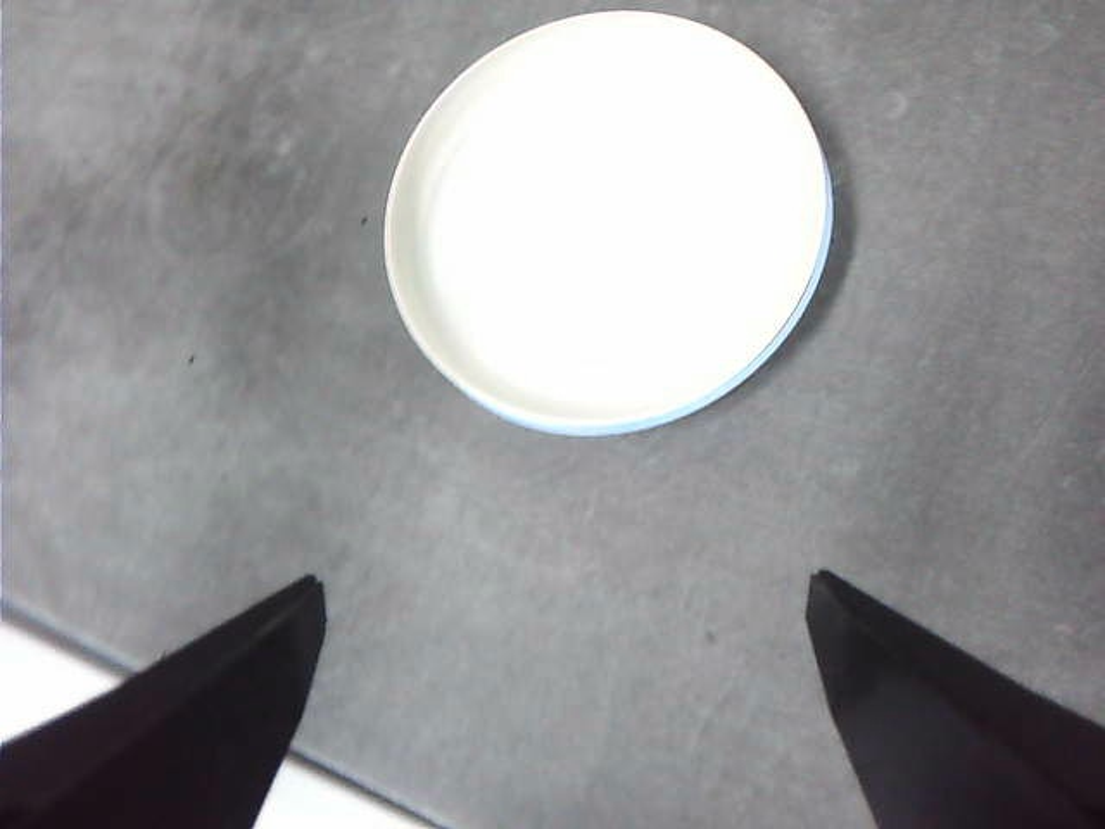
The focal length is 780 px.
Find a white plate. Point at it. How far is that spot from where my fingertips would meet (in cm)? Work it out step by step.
Where the fingertips would meet: at (572, 599), depth: about 12.3 cm
White plate: at (605, 216), depth: about 38.7 cm
Forward = object depth - fingertip depth = 38.7 - 12.3 = 26.4 cm
Right of the fingertips: about 1.8 cm
Down from the fingertips: about -12.7 cm
Straight-line distance = sqrt(forward^2 + right^2 + down^2) = sqrt(26.4^2 + 1.8^2 + (-12.7)^2) = 29.4 cm
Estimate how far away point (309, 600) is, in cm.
11.6
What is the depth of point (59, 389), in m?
0.449
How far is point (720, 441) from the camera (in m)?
0.343
